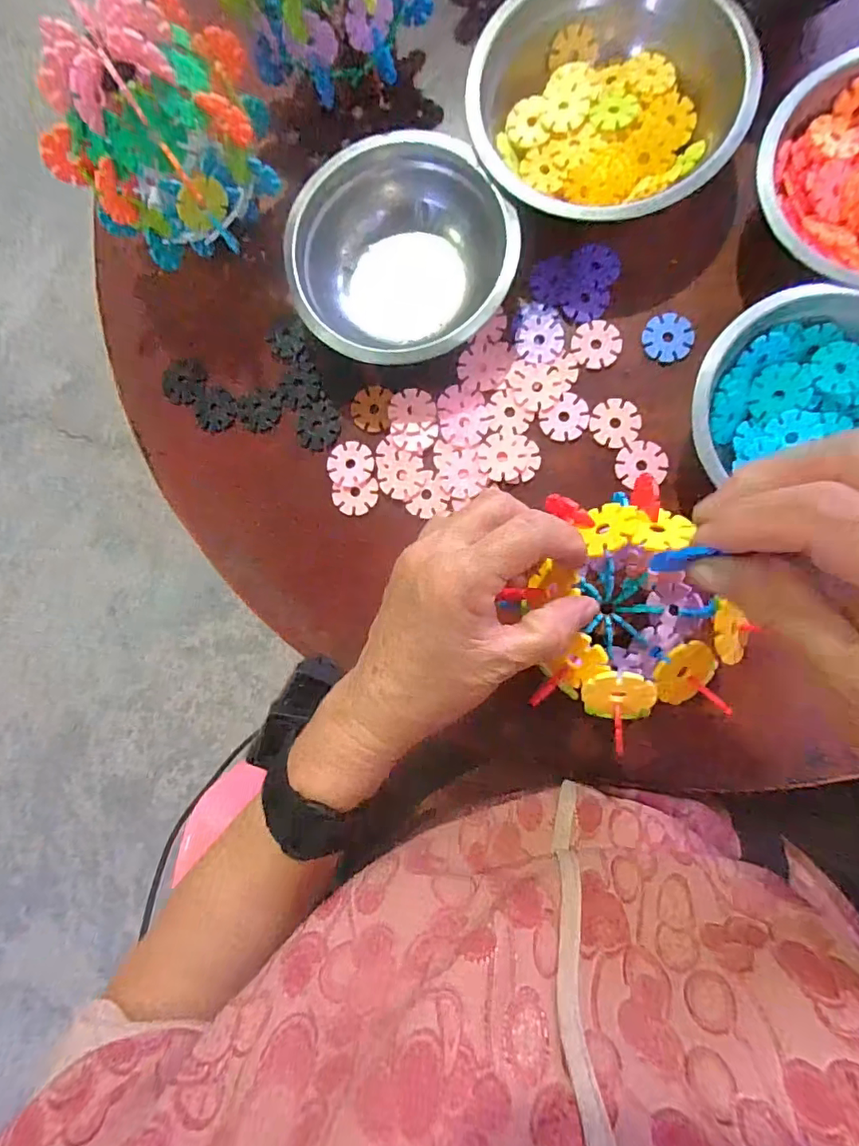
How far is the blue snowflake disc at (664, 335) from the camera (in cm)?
34.9
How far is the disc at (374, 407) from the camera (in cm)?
36.4
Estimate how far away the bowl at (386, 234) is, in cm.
34.6
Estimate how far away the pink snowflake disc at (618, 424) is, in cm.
34.5
